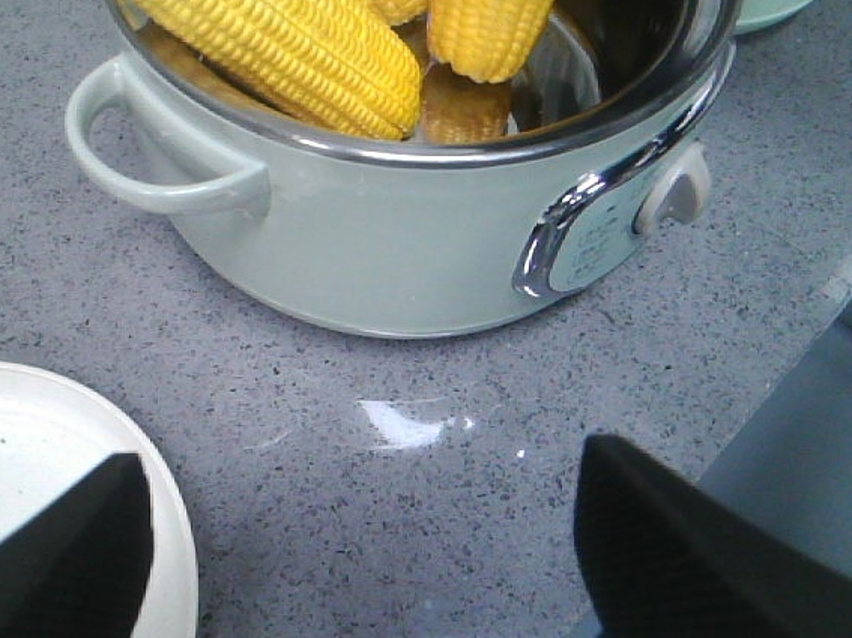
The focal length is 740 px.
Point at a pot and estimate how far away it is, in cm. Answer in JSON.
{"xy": [413, 239], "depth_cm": 25.4}
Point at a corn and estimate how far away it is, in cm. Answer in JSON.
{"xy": [487, 21], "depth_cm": 32.1}
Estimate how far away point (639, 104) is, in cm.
24.1
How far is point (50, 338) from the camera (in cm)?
33.9
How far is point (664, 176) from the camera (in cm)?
26.8
